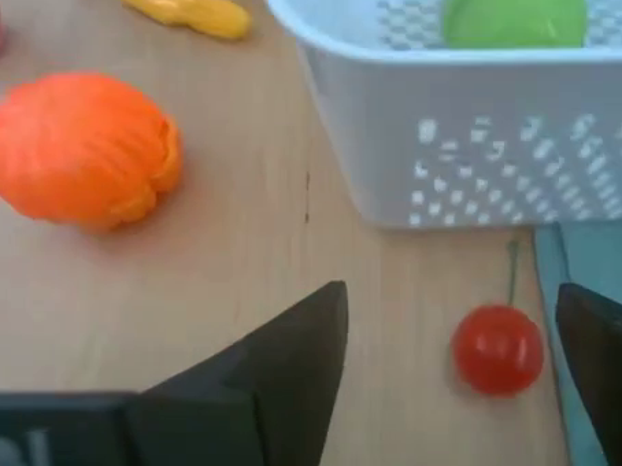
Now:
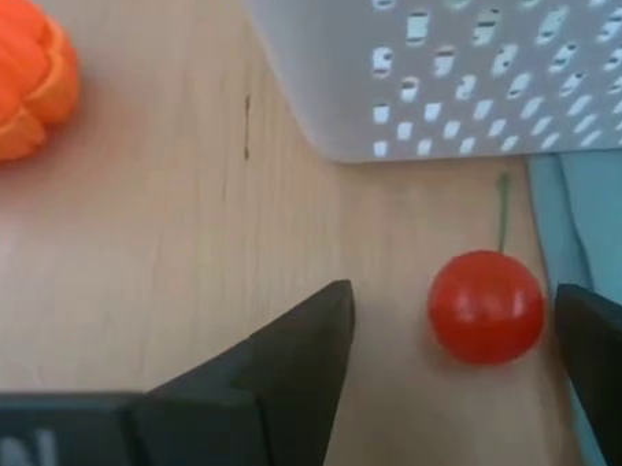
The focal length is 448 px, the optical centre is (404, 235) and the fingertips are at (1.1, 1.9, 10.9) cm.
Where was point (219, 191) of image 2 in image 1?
[285, 248]
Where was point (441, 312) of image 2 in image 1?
[463, 351]
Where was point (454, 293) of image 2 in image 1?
[473, 338]
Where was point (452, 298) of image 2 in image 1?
[472, 341]
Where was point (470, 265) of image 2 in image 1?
[486, 316]
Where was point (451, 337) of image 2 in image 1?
[469, 373]
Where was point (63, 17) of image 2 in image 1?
[172, 112]
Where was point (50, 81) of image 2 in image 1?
[166, 164]
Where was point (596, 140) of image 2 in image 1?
[589, 216]
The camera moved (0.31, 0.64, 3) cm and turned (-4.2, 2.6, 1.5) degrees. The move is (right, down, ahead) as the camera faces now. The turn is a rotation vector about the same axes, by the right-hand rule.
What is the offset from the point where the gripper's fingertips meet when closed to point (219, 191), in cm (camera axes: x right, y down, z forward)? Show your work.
Match in image 1: (285, 248)
Lens distortion: small
Without the rotation = (285, 248) rotated by (4.2, -2.6, -1.5) degrees = (263, 219)
Parallax in x = 263 − 219 = 44 px
Pixels from centre = 263 − 404 = -141 px
Depth = (focal length × move right − pixels from centre × move ahead) ÷ parallax = (448 × 0.31 − (-141) × 3) ÷ 44 = (138.88 − (-423)) ÷ 44 = 561.88 ÷ 44 = 12.8 cm
Right of the camera = (x − centre x) × depth ÷ focal length = (219 − 404) × 12.8 ÷ 448 = -5.3 cm
Down from the camera = (y − centre y) × depth ÷ focal length = (191 − 235) × 12.8 ÷ 448 = -1.3 cm
From the fingertips = (right, down, depth) − fingertips = (-5.3, -1.3, 12.8) − (1.1, 1.9, 10.9) = (-6.4, -3.2, 1.9) cm
Is that point where the fingertips would close? no
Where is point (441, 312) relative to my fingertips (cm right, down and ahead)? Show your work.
Match in image 1: (463, 351)
Lens distortion: small
Without the rotation = (463, 351) rotated by (4.2, -2.6, -1.5) degrees = (444, 315)
Parallax in x = 444 − 441 = 3 px, too small to triangulate
Depth by eye ≈ 9.9 cm
Right of the camera = (x − centre x) × depth ÷ focal length = (441 − 404) × 9.9 ÷ 448 = 0.8 cm
Down from the camera = (y − centre y) × depth ÷ focal length = (312 − 235) × 9.9 ÷ 448 = 1.7 cm
From the fingertips = (right, down, depth) − fingertips = (0.8, 1.7, 9.9) − (1.1, 1.9, 10.9) = (-0.3, -0.2, -1.0) cm
Is that point where the fingertips would close? yes
